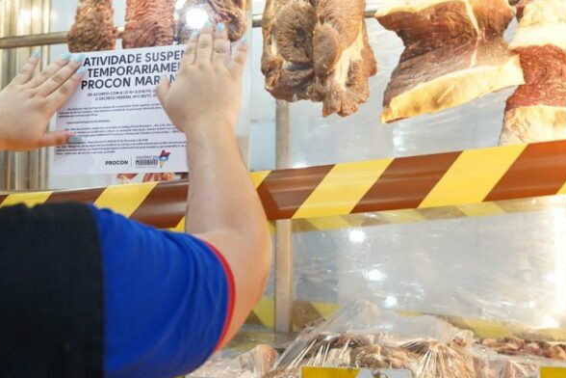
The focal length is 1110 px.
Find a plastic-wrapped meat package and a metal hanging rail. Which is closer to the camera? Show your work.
Plastic-wrapped meat package: at (384, 352), depth ≈ 159.7 cm
Metal hanging rail: at (63, 36), depth ≈ 200.3 cm
Depths: 159.7 < 200.3
Closer to the camera: plastic-wrapped meat package
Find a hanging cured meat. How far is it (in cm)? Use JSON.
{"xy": [446, 13], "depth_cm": 172.0}
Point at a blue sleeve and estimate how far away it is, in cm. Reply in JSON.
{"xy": [158, 304], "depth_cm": 111.9}
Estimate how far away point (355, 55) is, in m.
1.772
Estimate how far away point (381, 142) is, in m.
2.141
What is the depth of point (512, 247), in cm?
194.7
